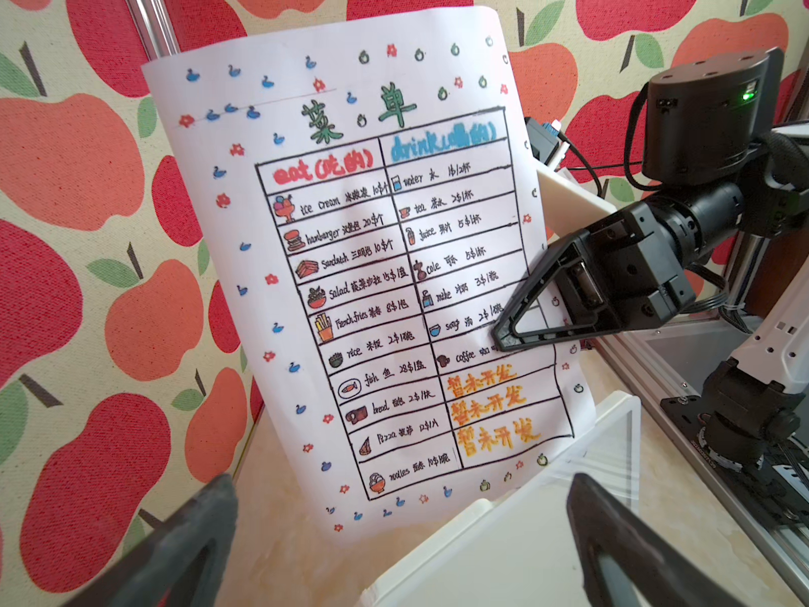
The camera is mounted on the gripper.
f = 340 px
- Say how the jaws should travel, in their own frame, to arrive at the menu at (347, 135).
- left: 2.8 cm, up: 7.9 cm, forward: 12.2 cm
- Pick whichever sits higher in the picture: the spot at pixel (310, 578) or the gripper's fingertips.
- the gripper's fingertips
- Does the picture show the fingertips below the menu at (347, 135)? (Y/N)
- Y
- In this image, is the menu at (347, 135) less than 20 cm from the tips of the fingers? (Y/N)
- Y
